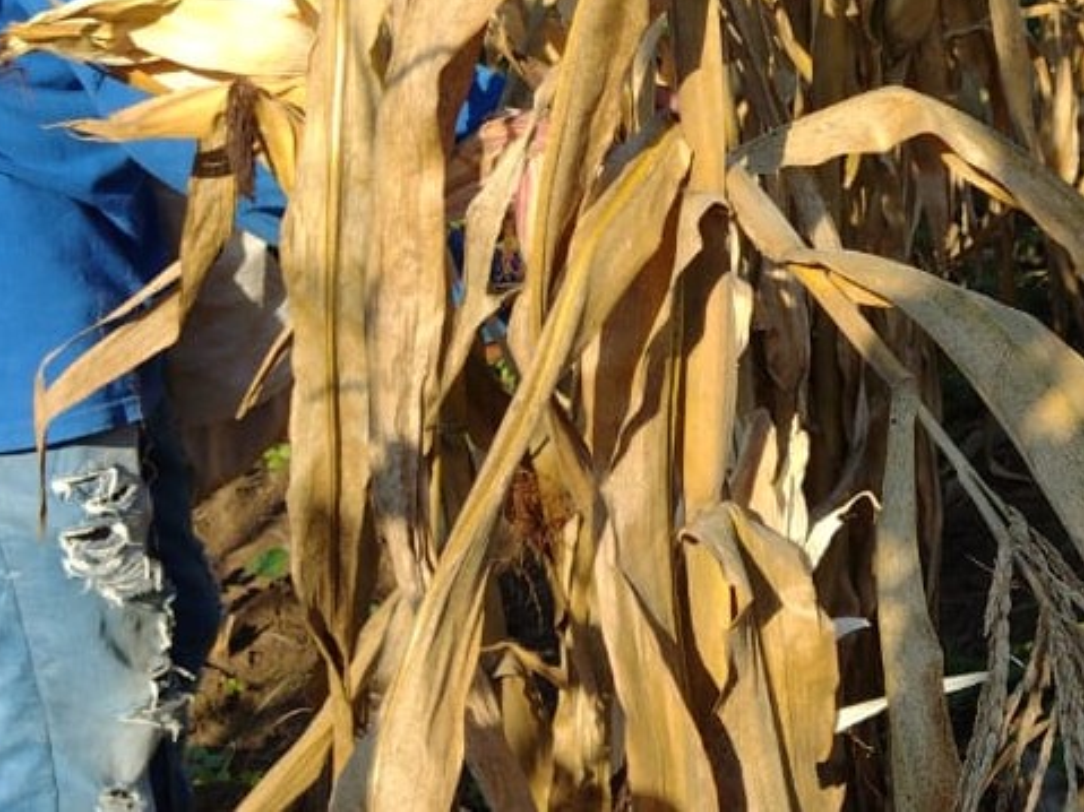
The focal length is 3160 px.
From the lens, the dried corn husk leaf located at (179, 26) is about 2.1 m away.
